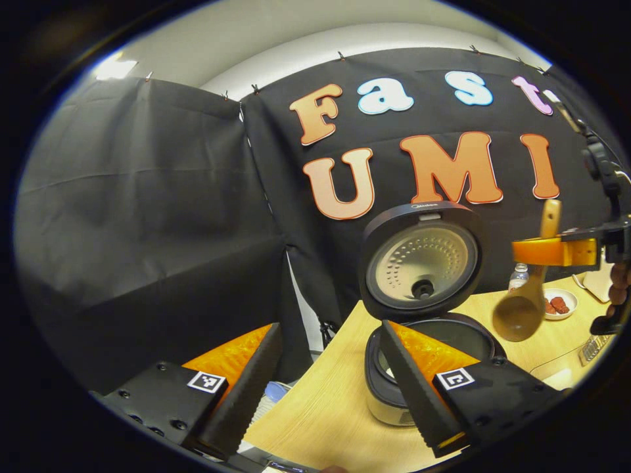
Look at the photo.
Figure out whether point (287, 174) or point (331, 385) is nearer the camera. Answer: Point (331, 385)
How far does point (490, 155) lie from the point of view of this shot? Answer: 492mm
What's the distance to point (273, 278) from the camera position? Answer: 970mm
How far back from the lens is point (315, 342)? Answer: 1199mm
